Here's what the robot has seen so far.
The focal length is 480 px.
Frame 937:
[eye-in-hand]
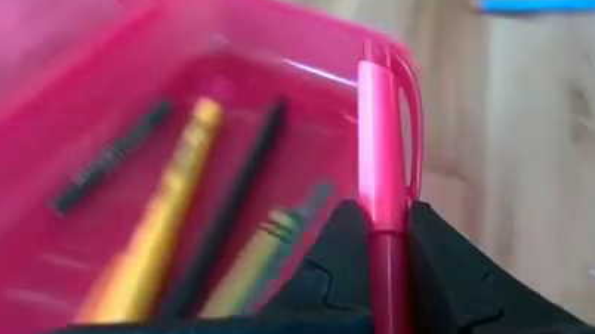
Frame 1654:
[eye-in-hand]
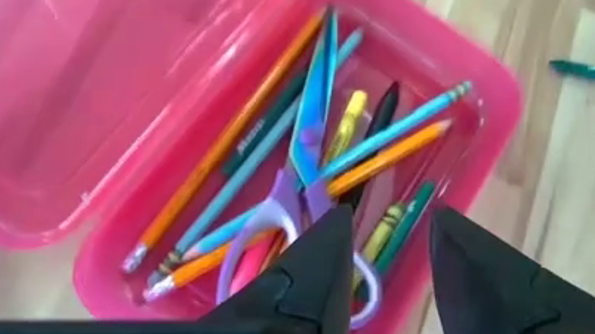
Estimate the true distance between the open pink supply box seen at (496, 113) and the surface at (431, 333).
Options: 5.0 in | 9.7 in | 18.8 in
5.0 in
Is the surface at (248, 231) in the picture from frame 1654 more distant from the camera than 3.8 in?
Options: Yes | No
Yes
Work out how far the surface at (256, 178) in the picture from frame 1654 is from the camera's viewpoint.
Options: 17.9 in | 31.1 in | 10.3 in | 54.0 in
10.3 in
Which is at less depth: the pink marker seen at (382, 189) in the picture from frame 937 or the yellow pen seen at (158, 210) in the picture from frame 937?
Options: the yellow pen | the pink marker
the pink marker
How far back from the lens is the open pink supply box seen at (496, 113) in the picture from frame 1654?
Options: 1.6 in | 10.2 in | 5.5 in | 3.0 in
10.2 in
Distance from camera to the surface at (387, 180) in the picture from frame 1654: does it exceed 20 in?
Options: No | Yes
No
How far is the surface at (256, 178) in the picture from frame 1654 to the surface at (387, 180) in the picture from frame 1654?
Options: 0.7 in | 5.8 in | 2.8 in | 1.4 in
2.8 in
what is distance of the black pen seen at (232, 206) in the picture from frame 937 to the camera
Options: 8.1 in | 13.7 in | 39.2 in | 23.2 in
8.1 in
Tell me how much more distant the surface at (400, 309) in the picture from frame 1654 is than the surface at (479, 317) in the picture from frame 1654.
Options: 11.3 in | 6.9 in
6.9 in
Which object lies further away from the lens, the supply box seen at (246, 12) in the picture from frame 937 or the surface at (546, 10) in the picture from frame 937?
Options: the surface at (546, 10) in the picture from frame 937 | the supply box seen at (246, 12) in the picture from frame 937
the surface at (546, 10) in the picture from frame 937
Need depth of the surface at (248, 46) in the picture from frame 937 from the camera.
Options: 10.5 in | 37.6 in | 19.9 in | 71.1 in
10.5 in
